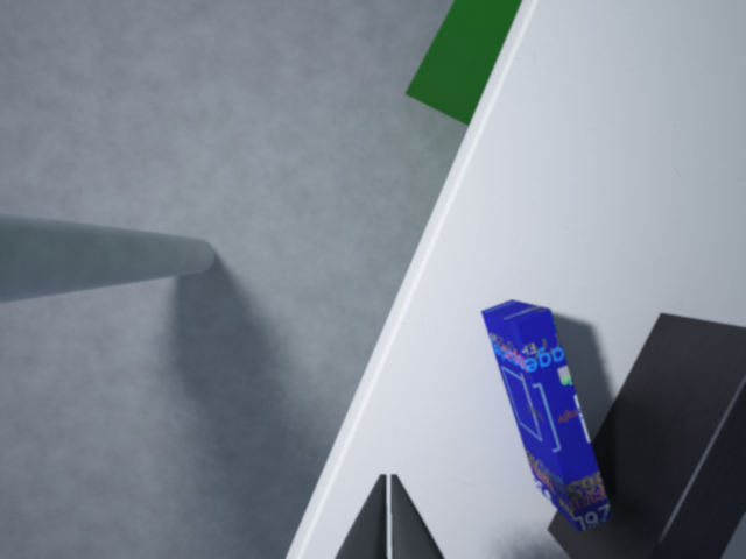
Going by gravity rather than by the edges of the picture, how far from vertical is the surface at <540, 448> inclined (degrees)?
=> approx. 0 deg
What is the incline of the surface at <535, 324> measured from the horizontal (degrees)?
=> approx. 1 deg
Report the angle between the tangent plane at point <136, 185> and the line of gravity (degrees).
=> approx. 90 deg
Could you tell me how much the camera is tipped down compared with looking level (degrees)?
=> approx. 82 deg
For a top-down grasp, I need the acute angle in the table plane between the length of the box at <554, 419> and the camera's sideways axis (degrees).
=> approx. 71 deg
